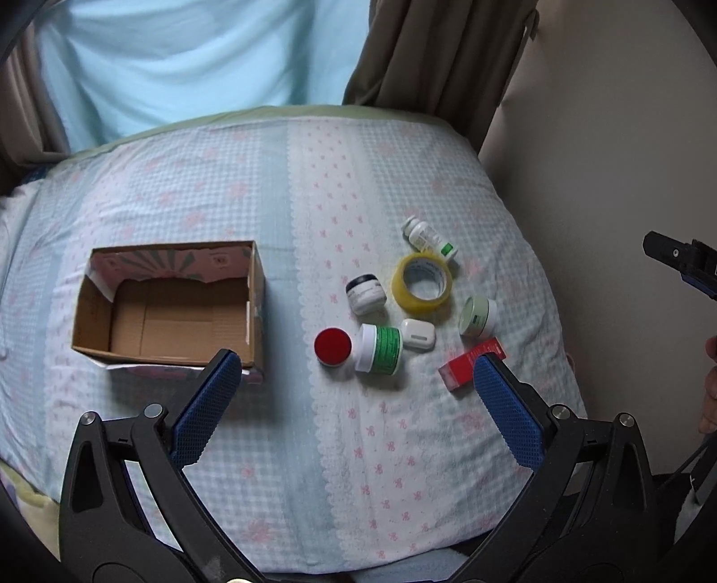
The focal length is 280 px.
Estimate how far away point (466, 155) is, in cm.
69.2
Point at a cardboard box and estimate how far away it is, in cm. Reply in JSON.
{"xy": [157, 310], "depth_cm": 37.4}
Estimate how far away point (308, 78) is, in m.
0.80
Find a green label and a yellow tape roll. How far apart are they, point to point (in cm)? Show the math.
Green label: at (386, 353), depth ≈ 35.4 cm
Yellow tape roll: at (419, 266), depth ≈ 48.0 cm
Difference in the image plane ≈ 13.8 cm
Depth difference = 48.0 − 35.4 = 12.6 cm
Straight-line distance = √(difference in the image plane² + depth difference²) = √(13.8² + 12.6²) = 18.7 cm
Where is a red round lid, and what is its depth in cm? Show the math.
Pixel: (332, 345)
Edges: (332, 328), (332, 366)
Span in pixels = 366 − 328 = 38 px
Actual span ≈ 5.3 cm
Distance = focal length × actual span / span in pixels = 280 × 5.3 / 38 = 39.1 cm
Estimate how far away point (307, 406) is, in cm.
35.7
